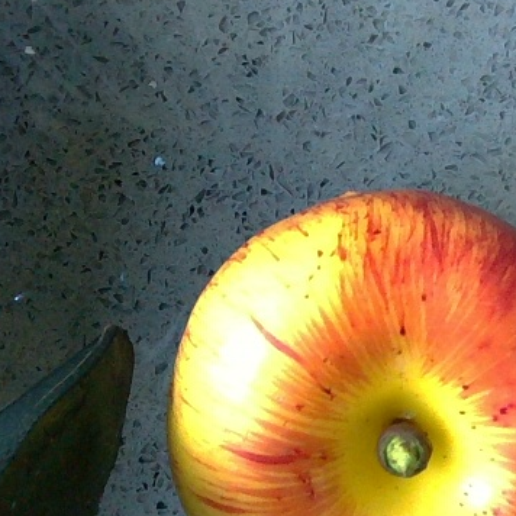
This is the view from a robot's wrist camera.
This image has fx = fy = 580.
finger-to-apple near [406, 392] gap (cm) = 3
